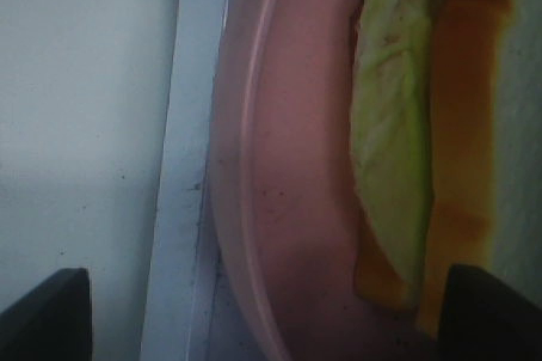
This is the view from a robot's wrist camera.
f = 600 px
fingers to the sandwich at (482,108) forward along the gripper's axis ... 0.059 m
fingers to the pink plate at (291,191) forward along the gripper's axis ... 0.069 m
TCP correction for the sandwich at (482,108) ... Right 0.061 m, up 0.025 m
lateral correction for the pink plate at (291,191) ... Right 0.009 m
